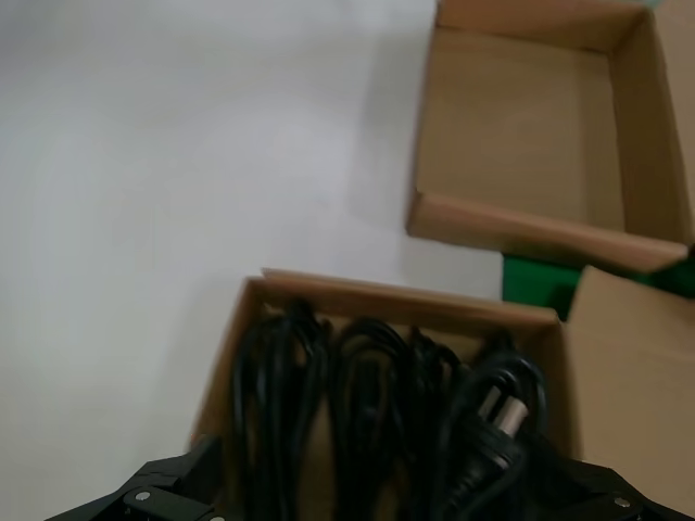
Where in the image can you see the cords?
(369, 403)

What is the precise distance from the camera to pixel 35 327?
0.284 meters

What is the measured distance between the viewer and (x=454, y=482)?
188 millimetres

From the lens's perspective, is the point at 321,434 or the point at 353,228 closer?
the point at 321,434

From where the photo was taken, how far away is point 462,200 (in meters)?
0.275

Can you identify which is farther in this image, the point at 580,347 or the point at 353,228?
the point at 353,228

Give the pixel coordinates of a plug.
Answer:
(494, 417)

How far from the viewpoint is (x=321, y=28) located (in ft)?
1.349

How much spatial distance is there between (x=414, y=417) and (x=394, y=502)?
0.060 metres

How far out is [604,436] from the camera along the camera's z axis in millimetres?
228

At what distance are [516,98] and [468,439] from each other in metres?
0.321

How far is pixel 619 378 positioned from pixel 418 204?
6.24 inches

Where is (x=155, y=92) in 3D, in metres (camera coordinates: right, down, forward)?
(-0.169, -0.149, 0.368)

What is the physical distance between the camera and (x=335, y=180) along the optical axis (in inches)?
13.52

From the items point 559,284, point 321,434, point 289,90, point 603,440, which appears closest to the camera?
point 603,440

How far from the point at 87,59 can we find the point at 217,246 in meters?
0.230

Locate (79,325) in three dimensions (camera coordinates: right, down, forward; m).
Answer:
(-0.184, 0.042, 0.287)

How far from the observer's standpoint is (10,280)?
0.296m

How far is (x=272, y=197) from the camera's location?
0.334 m
